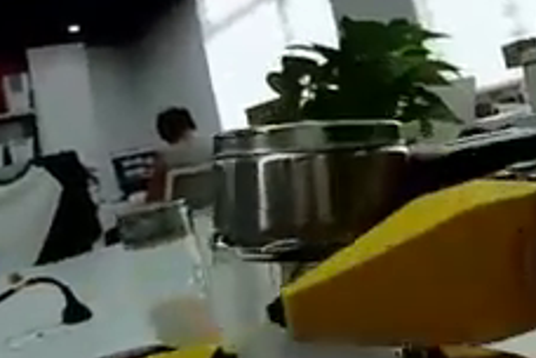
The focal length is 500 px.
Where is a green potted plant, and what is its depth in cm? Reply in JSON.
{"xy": [382, 74], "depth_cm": 93.9}
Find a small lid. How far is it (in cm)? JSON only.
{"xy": [346, 133], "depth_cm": 9.6}
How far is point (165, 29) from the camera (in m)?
4.908
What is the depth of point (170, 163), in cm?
248.0
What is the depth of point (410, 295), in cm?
7.3
